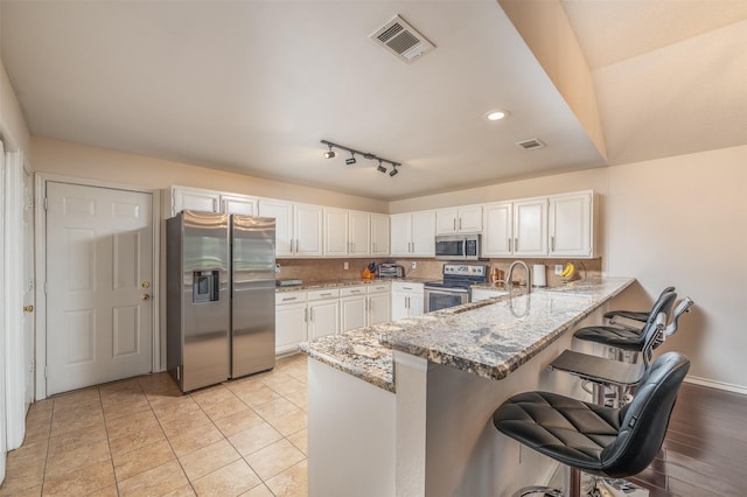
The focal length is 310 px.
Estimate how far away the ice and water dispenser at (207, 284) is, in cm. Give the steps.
Edges: (206, 270), (206, 302)
True size ≈ 33.2 cm
Size in pixels = 302 - 270 = 32 px
Distance from the camera = focal length · true size / size in pixels = 310 · 33.2 / 32 = 321.6 cm
